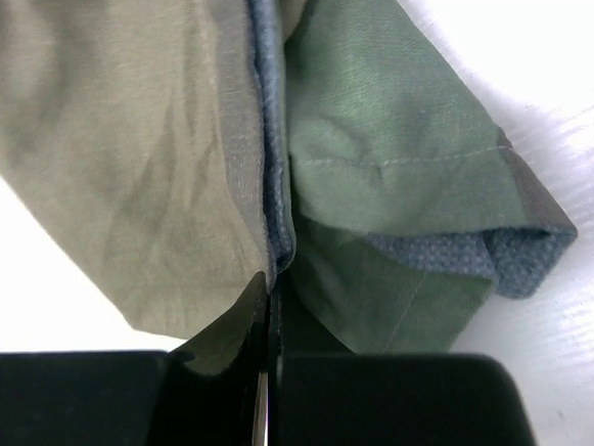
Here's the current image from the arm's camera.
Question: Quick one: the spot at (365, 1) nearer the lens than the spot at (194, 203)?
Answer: Yes.

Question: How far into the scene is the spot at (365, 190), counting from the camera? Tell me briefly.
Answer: Close to 4.1 inches.

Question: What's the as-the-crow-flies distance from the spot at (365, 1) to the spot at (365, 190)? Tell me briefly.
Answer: About 2.0 inches, straight-line.

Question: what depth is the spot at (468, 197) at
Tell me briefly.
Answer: About 4.0 inches.

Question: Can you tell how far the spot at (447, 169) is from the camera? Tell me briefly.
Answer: Maybe 4.0 inches.

